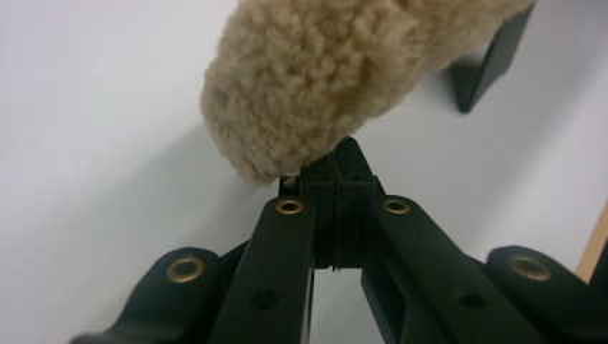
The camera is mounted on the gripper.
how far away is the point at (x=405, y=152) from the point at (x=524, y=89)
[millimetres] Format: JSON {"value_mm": 100}
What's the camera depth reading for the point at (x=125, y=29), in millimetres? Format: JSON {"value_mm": 160}
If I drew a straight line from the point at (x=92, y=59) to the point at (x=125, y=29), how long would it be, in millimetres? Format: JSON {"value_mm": 24}
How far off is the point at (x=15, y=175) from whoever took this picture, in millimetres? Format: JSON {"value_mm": 125}
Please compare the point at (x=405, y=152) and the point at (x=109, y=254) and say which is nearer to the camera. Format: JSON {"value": "point at (x=109, y=254)"}
